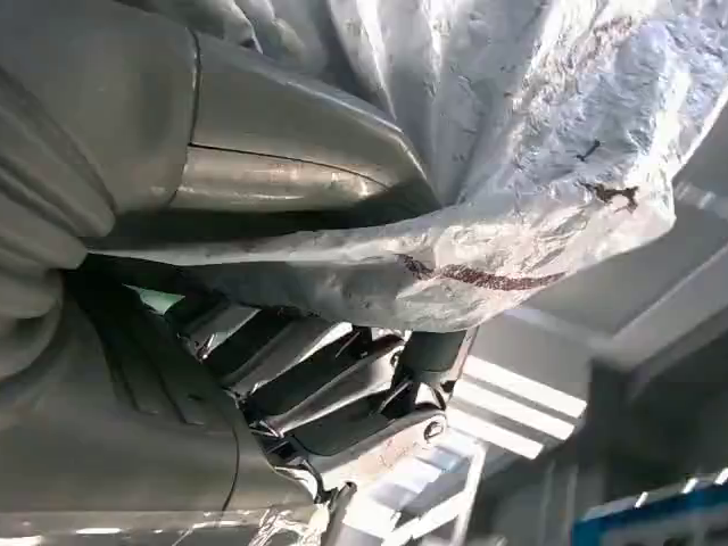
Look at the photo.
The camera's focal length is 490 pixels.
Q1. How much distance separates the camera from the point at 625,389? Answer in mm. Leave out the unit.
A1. 4299

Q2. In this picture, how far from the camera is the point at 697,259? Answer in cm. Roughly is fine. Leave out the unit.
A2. 328

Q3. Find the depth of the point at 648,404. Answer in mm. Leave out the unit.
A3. 4126

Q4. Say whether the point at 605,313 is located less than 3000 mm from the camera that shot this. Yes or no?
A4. No.

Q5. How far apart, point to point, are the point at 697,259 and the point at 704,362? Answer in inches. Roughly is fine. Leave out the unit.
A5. 35

